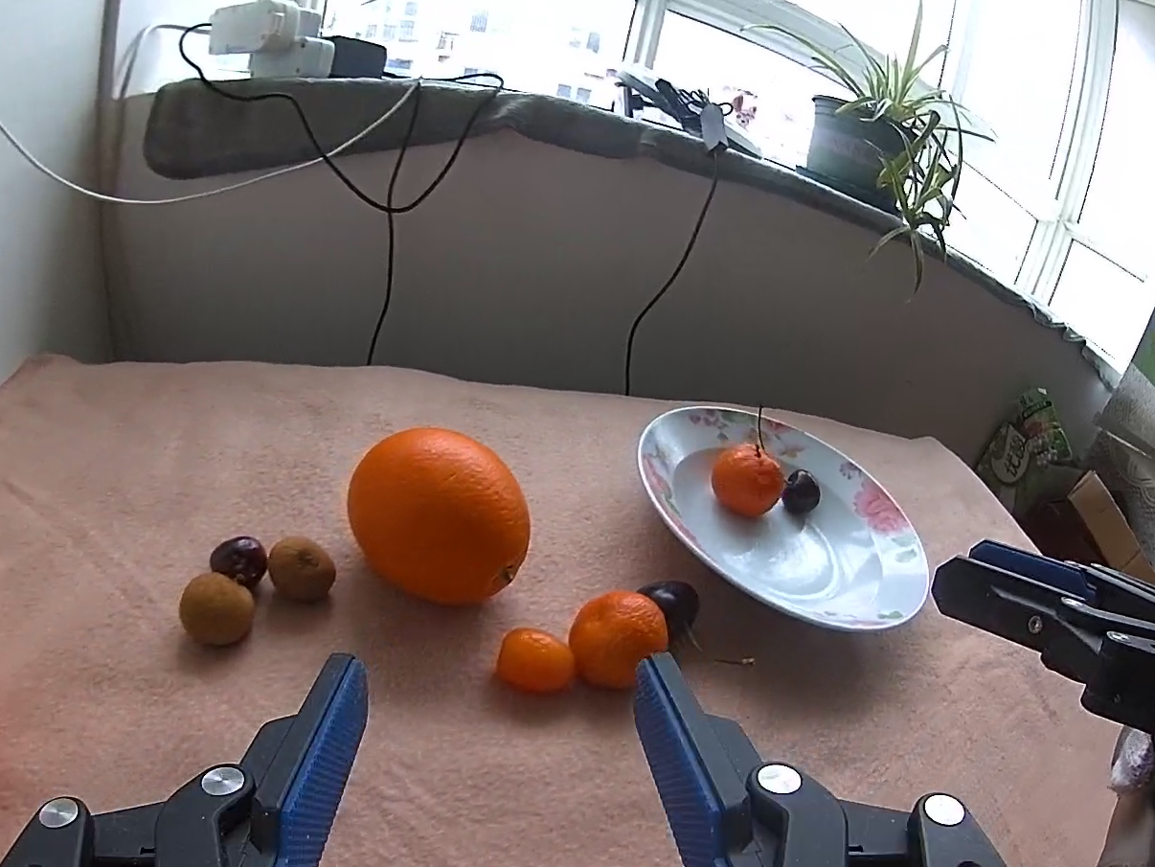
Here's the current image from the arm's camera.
<question>Would pushing the dark cherry at x=237, y=558 to the right, as seen from the camera, move it toward the large orange at x=435, y=506?</question>
<answer>yes</answer>
<question>To stop the dark cherry at x=237, y=558 from being pushed sideways into the large orange at x=435, y=506, which side of the dark cherry at x=237, y=558 should a stopper go on, right or left, as the camera sees it?</question>
<answer>right</answer>
